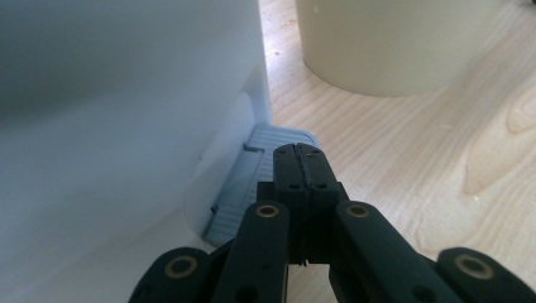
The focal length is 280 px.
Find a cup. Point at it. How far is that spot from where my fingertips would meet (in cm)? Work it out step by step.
Where the fingertips would meet: pixel (291, 169), depth ~ 11.4 cm
Cup: pixel (389, 47), depth ~ 16.3 cm
Ahead = object depth - fingertip depth = 16.3 - 11.4 = 4.9 cm
Right of the fingertips ~ 6.3 cm
Down from the fingertips ~ -7.0 cm
Straight-line distance = sqrt(ahead**2 + right**2 + down**2) = sqrt(4.9**2 + 6.3**2 + (-7.0)**2) = 10.6 cm
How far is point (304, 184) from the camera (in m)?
0.08
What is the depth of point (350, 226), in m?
0.06
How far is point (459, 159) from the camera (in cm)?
15.7
